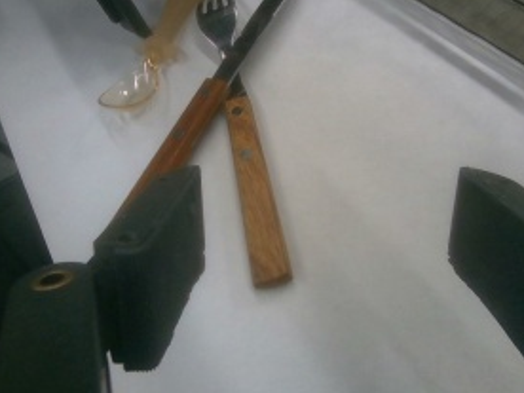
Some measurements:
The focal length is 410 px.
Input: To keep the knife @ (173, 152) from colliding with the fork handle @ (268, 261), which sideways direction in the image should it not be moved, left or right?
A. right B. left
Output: A
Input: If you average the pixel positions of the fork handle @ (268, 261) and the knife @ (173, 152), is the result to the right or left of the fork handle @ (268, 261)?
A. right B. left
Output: B
